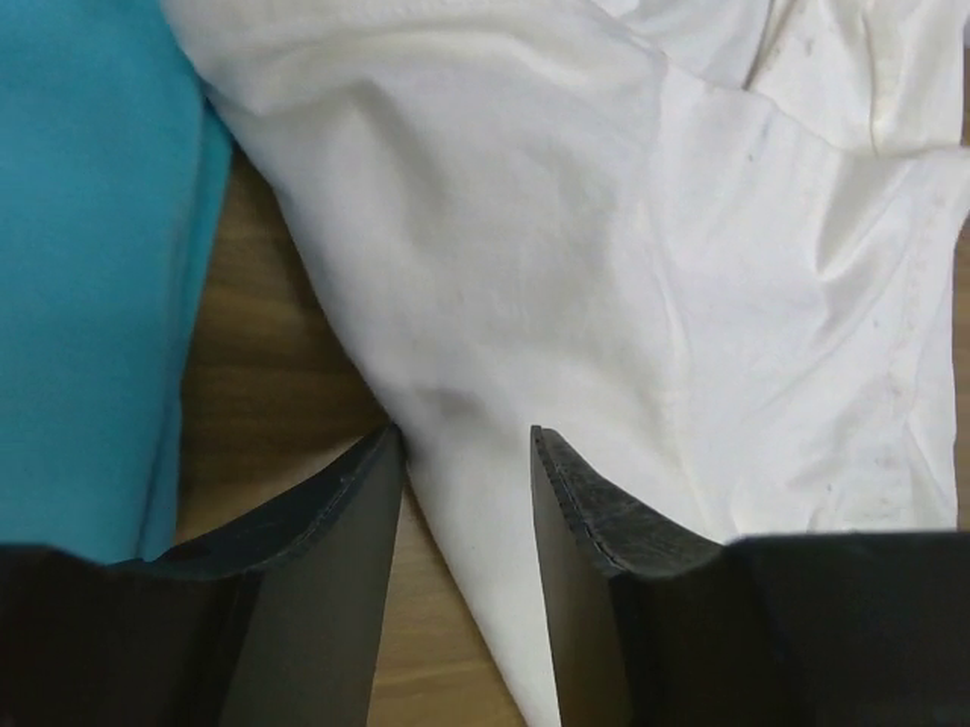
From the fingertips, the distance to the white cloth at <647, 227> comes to 0.08 metres.
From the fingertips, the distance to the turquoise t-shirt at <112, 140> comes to 0.09 metres.
